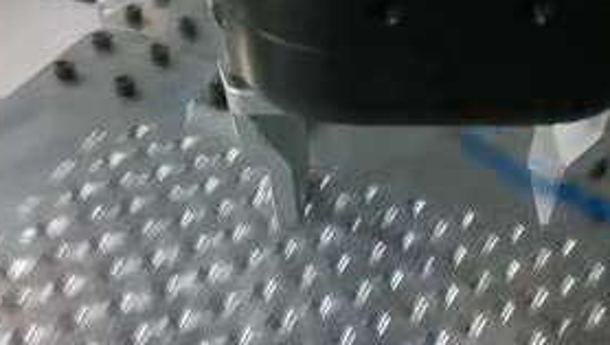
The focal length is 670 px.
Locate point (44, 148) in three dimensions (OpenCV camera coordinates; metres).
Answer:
(-0.103, -0.010, 0.278)

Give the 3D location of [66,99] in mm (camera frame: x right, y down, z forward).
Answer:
(-103, -32, 304)

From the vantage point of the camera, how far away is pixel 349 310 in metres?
0.223

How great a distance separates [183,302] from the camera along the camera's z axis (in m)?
0.224

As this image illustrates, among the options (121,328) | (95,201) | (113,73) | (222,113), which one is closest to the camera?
(121,328)

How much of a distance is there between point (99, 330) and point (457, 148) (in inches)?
6.46

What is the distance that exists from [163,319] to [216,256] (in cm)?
3.1

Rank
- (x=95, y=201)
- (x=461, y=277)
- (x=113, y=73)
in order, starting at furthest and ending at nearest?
(x=113, y=73) > (x=95, y=201) > (x=461, y=277)

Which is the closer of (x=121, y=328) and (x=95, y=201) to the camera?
(x=121, y=328)

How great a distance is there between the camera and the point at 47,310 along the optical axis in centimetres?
21.9

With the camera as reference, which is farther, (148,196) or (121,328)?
(148,196)

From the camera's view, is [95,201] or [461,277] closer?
[461,277]

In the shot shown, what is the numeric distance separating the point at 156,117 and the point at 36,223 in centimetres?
7.2

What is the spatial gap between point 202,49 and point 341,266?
0.512 feet

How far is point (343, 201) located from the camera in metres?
0.264

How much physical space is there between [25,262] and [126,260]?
0.032m

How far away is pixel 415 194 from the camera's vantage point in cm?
26.9

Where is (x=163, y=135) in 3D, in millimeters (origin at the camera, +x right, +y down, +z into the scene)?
(-59, -16, 289)

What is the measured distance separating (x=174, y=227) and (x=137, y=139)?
0.179ft

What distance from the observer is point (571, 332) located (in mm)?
220

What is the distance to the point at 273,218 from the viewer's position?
0.254 m

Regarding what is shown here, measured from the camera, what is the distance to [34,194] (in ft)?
0.848

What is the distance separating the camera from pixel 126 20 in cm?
35.9
